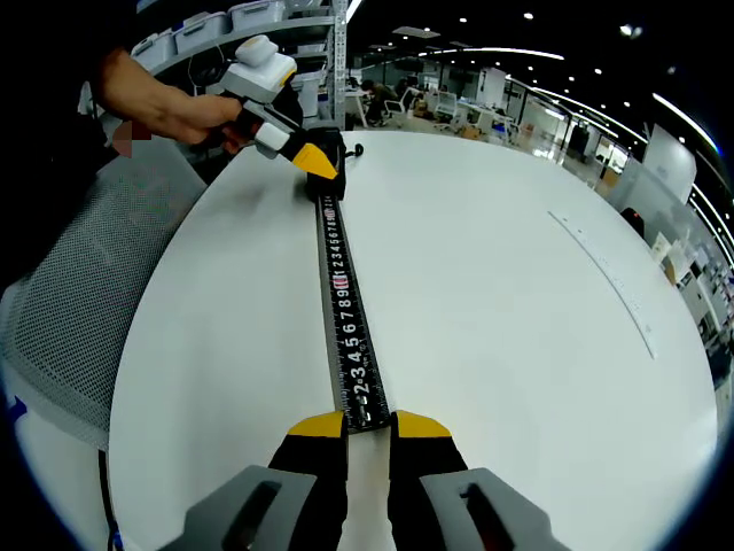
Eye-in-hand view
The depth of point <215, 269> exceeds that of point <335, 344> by 5.2 cm.
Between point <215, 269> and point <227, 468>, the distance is 17.3 cm.
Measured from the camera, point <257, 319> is 16.4 cm away.
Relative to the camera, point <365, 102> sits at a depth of 301.7 cm.
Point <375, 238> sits 22.8 cm from the camera.
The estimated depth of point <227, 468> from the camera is 9.5 cm.
